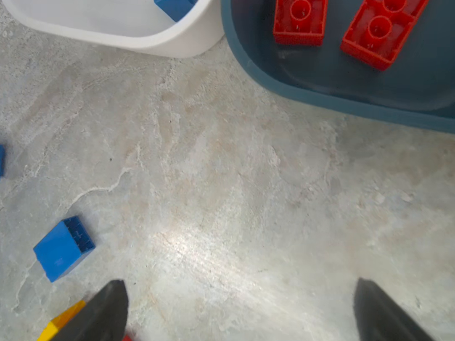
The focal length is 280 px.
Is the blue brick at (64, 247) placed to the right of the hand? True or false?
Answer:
false
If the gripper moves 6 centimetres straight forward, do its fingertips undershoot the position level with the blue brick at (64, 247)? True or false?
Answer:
true
